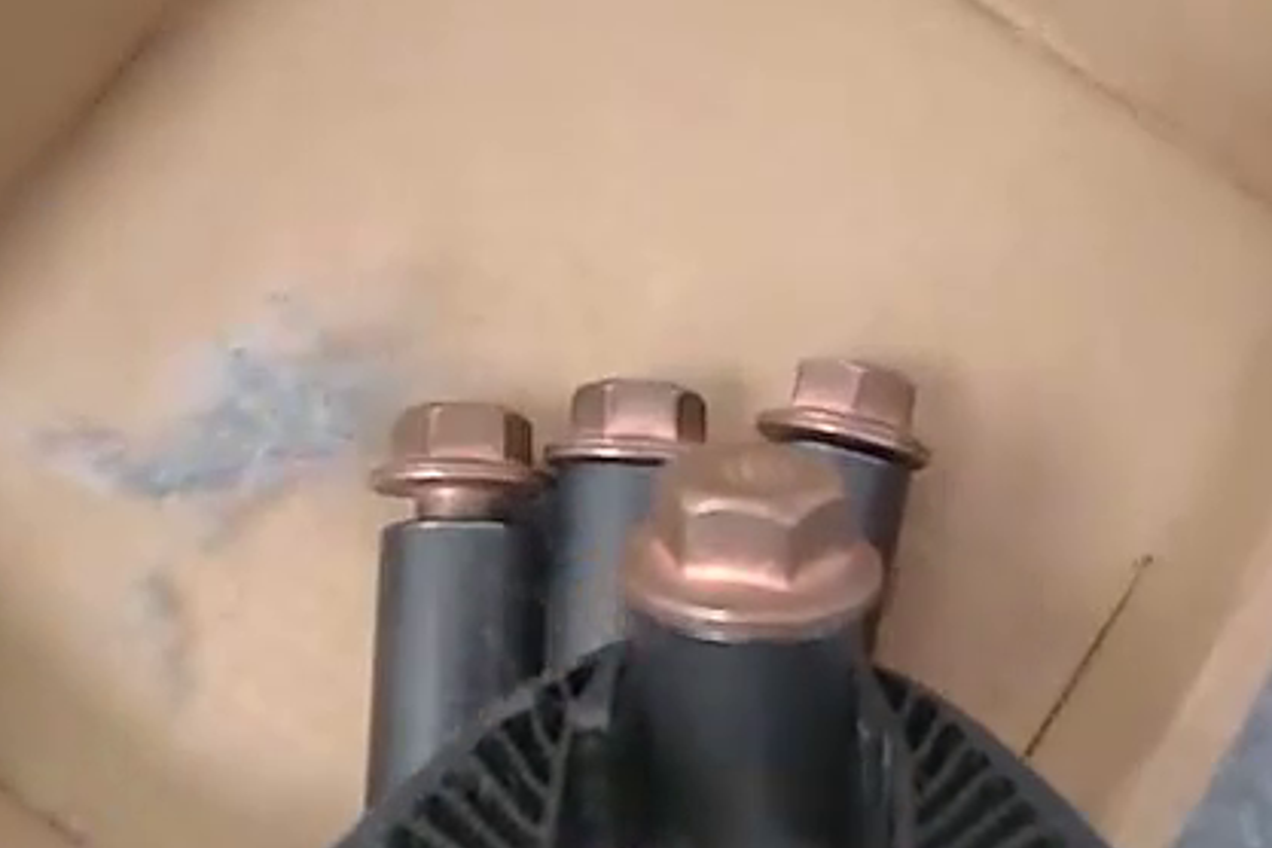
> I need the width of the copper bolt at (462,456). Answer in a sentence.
Measured across, the copper bolt at (462,456) comes to 17mm.
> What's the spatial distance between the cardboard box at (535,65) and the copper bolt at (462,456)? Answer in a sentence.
From the cardboard box at (535,65) to the copper bolt at (462,456) it is 60mm.
